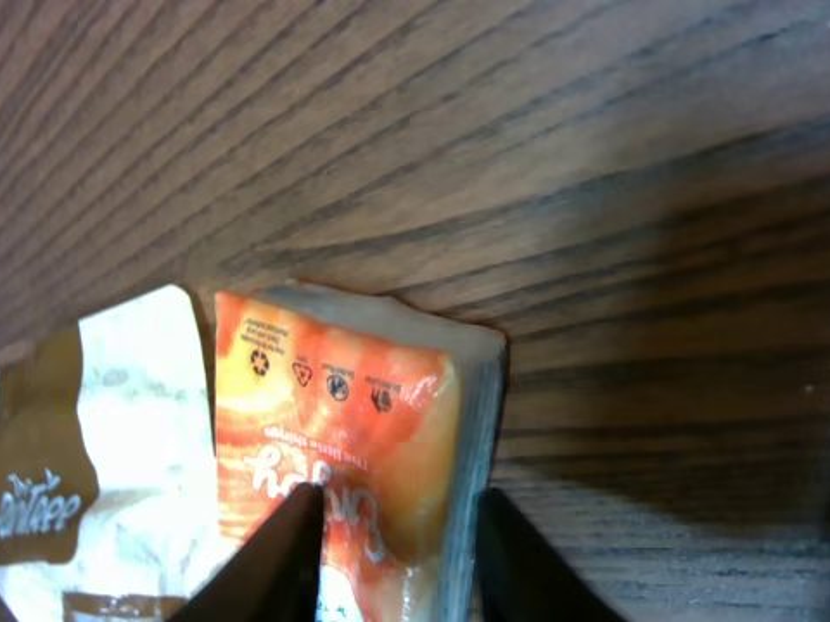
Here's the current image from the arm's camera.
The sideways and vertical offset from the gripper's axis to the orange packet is 0.4 inches left and 0.7 inches up.
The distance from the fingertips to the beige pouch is 4.1 inches.
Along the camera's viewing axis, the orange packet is 3.7 inches out.
